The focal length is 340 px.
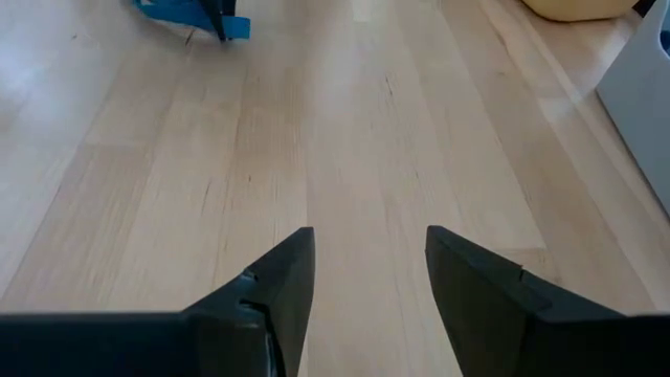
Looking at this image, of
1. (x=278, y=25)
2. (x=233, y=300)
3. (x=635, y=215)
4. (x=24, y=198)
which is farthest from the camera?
(x=278, y=25)

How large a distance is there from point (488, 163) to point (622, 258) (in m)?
0.093

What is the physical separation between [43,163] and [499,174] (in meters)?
0.285

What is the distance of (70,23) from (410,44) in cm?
29.1

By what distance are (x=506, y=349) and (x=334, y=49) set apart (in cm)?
27.8

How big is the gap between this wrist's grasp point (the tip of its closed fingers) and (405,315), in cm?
7.8

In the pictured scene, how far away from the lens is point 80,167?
0.201 meters

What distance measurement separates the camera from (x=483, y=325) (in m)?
0.072

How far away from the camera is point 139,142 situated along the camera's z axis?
216 millimetres

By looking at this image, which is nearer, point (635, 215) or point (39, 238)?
point (39, 238)

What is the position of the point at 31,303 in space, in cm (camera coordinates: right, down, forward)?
(-14.0, 5.2, 15.6)

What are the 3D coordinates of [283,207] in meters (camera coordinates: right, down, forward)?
(-0.030, 0.011, 0.198)

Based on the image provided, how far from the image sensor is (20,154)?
20.3 centimetres

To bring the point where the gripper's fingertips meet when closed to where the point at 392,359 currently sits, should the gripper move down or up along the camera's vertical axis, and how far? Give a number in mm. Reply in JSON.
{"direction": "down", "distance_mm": 60}

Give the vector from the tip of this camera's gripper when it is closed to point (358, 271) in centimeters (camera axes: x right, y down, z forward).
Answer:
(0.2, 2.5, 7.1)

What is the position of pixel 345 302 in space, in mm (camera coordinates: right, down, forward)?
(5, 56, 170)

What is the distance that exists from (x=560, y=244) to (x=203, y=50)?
0.292 metres

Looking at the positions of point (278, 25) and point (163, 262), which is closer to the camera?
point (163, 262)

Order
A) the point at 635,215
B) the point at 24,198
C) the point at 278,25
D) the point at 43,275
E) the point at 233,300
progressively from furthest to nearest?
the point at 278,25 > the point at 635,215 > the point at 24,198 > the point at 43,275 > the point at 233,300

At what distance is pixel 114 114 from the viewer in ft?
0.749

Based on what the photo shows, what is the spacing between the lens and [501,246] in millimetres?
197

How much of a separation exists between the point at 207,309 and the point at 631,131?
0.312 metres

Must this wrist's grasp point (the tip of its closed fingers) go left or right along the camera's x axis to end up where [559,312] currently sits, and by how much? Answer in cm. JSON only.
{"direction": "right", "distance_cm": 2.7}

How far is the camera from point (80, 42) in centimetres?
27.0

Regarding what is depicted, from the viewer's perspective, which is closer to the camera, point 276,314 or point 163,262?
point 276,314

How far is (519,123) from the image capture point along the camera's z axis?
261 millimetres

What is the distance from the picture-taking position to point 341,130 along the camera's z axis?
23.9cm
